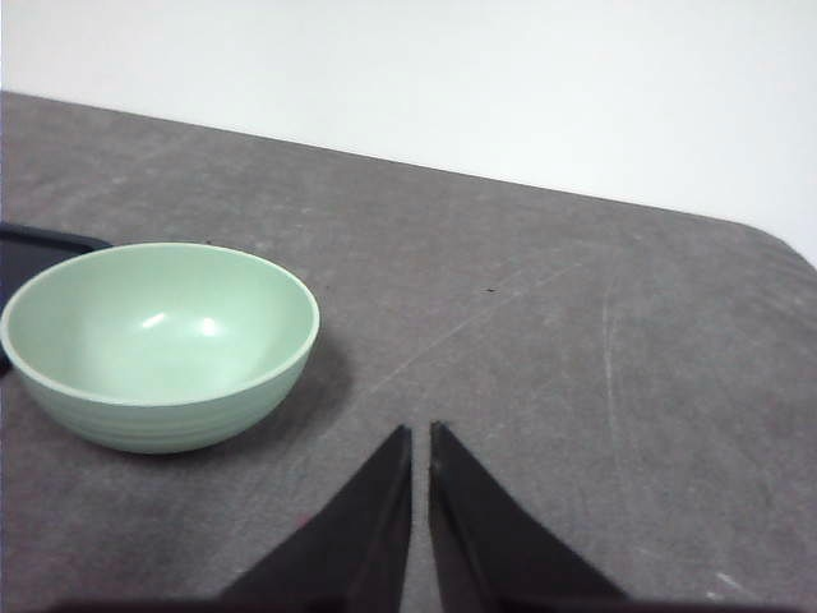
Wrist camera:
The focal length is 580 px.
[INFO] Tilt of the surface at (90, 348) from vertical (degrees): 28
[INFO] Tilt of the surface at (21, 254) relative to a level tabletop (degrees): 2
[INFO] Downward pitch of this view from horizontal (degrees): 31
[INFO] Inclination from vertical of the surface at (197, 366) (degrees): 86
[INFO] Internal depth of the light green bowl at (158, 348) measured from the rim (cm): 5.4
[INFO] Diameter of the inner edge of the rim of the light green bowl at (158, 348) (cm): 13.2
